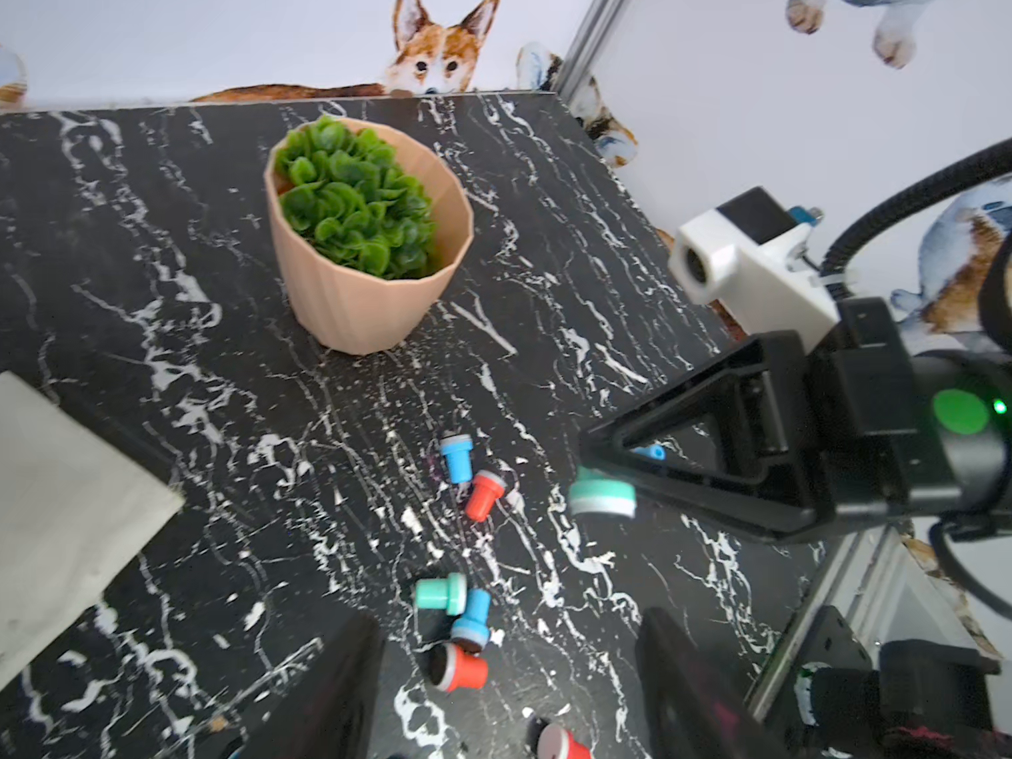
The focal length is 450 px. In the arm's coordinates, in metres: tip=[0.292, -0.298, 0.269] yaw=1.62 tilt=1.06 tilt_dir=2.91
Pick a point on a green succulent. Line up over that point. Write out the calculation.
Green succulent: pixel (357, 204)
Going straight down, the gripper lands at: (345, 651)
Offset right in the picture ≈ -0.053 m, after correcting for the viewing angle (in raw pixels, the point is right of the landing spot)
Offset up in the picture ≈ 0.233 m
Picture right, in the arm's axes = (cos(yaw), sin(yaw)) = (cos(1.62), sin(1.62)) = (-0.049, 0.999)
Picture up, in the arm's axes = (-sin(yaw), cos(yaw)) = (-0.999, -0.049)
Move = offset right · picture right + offset up · picture up = -0.053 · (-0.049, 0.999) + 0.233 · (-0.999, -0.049) = (-0.230, -0.064) m
Target = tip + move = (0.292, -0.298) + (-0.230, -0.064) = (0.062, -0.362) m
Length of the move = √((-0.230)² + (-0.064)²) = 0.239 m
Lined up already (within 0.02 m)? 0.239 ≥ 0.02, so no
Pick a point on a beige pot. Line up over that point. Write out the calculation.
Beige pot: pixel (357, 310)
Going straight down, the gripper lands at: (345, 651)
Offset right in the picture ≈ -0.038 m, after correcting for the viewing angle (in raw pixels, the point is right of the landing spot)
Offset up in the picture ≈ 0.187 m
Picture right, in the arm's axes = (cos(yaw), sin(yaw)) = (cos(1.62), sin(1.62)) = (-0.049, 0.999)
Picture up, in the arm's axes = (-sin(yaw), cos(yaw)) = (-0.999, -0.049)
Move = offset right · picture right + offset up · picture up = -0.038 · (-0.049, 0.999) + 0.187 · (-0.999, -0.049) = (-0.185, -0.047) m
Target = tip + move = (0.292, -0.298) + (-0.185, -0.047) = (0.107, -0.345) m
Length of the move = √((-0.185)² + (-0.047)²) = 0.191 m
Lined up already (within 0.02 m)? 0.191 ≥ 0.02, so no
